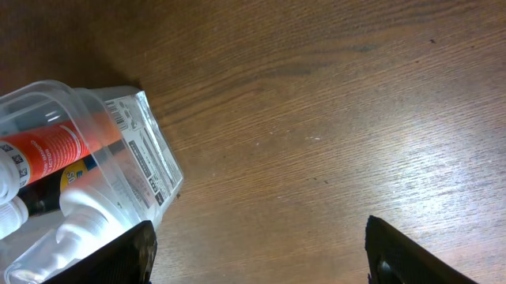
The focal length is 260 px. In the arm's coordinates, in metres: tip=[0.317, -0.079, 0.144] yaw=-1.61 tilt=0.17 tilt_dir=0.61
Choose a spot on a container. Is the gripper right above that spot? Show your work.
Container: pixel (122, 196)
Spot straight below the gripper: (268, 130)
Error right in the image ≈ -0.092 m
Error up in the image ≈ -0.024 m
Image right, in the arm's axes = (cos(yaw), sin(yaw)) = (cos(-1.61), sin(-1.61)) = (-0.039, -0.999)
Image up, in the arm's axes = (-sin(yaw), cos(yaw)) = (0.999, -0.039)
Move = error right × image right + error up × image up = -0.092 × (-0.039, -0.999) + (-0.024) × (0.999, -0.039) = (-0.020, 0.093) m
Goal = tip + move = (0.317, -0.079) + (-0.020, 0.093) = (0.297, 0.014) m
Distance to move = √((-0.020)² + 0.093²) = 0.095 m
Lined up (within 0.02 m)? 0.095 ≥ 0.02, so no
